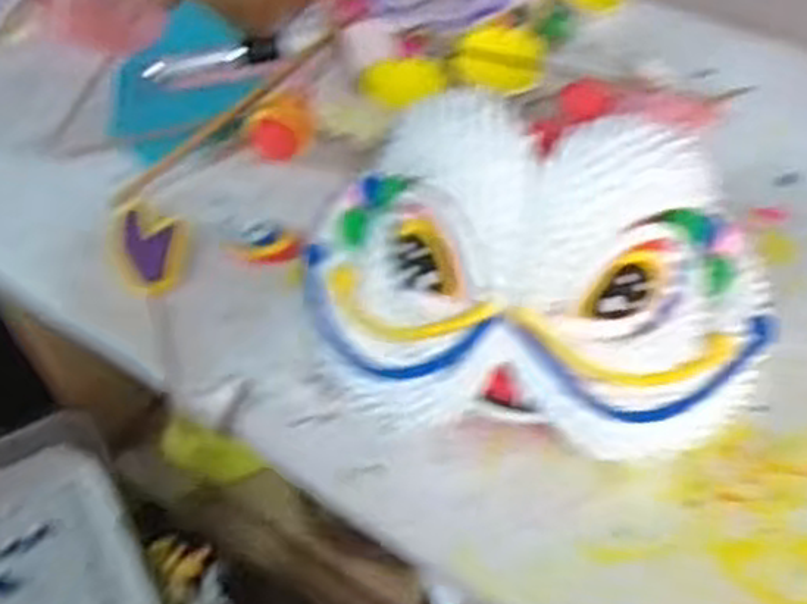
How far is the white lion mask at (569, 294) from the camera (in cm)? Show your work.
Opposite edges: (305, 276), (768, 279)
Actual span ≈ 22.7 cm
Span in the image = √((768 − 305)² + (279 − 276)²) = 463 px
Focal length ≈ 1100 px
Distance from the camera = focal length × actual span ÷ span in the image = 1100 × 22.7 ÷ 463 = 53.9 cm
